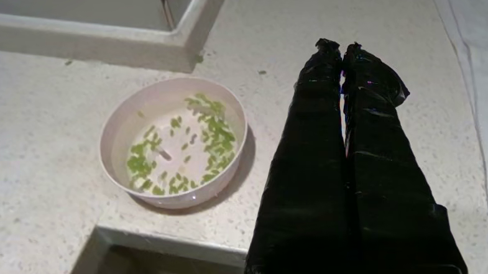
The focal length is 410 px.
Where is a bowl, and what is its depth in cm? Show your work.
Position in the image: (175, 130)
Edge pixels: (153, 205), (191, 78)
Size in the image = sqrt((191 - 153)^2 + (205 - 78)^2) = 133 px
Actual size: about 11.8 cm
Depth = focal length * actual size / size in the image = 410 * 11.8 / 133 = 36.4 cm
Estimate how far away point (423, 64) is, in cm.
44.8
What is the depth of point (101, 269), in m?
0.339
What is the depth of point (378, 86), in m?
0.113
